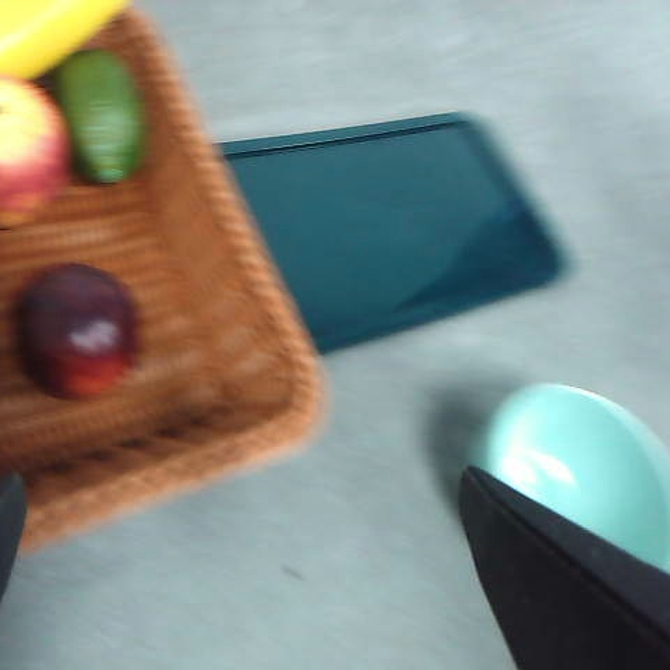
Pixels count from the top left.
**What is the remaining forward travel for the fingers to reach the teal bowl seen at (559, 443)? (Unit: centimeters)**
25.6 centimeters or so.

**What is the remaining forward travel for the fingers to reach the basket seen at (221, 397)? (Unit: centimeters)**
21.3 centimeters or so.

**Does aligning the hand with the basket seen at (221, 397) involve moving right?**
Nope

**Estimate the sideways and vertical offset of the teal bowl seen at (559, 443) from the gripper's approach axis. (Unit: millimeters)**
Move the gripper 201 millimeters to the right and 138 millimeters down.

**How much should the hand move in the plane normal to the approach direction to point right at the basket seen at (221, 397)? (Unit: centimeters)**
The in-plane displacement from the gripper axis to the basket seen at (221, 397) amounts to 1.4 centimeters to the left and 8.5 centimeters down.

